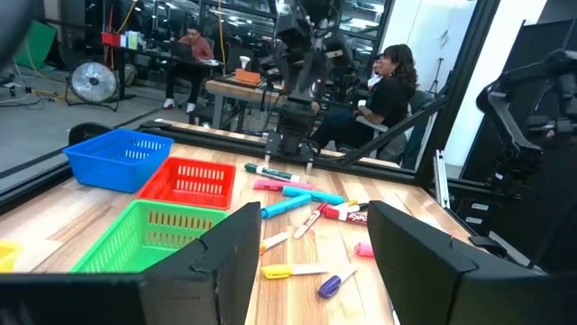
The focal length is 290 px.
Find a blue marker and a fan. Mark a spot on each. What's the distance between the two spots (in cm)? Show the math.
Blue marker: pixel (285, 206), depth ≈ 49.4 cm
Fan: pixel (93, 80), depth ≈ 336.4 cm
Offset across the image ≈ 251.5 cm
Depth offset = 336.4 - 49.4 = 287.0 cm
Distance = sqrt(offset across the image^2 + depth offset^2) = sqrt(251.5^2 + 287.0^2) = 381.6 cm
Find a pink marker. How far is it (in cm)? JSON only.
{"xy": [263, 184], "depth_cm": 57.1}
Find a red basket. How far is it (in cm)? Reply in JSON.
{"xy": [189, 181], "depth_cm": 50.1}
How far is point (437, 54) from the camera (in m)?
3.66
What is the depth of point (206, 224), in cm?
35.4
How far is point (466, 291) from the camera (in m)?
0.06
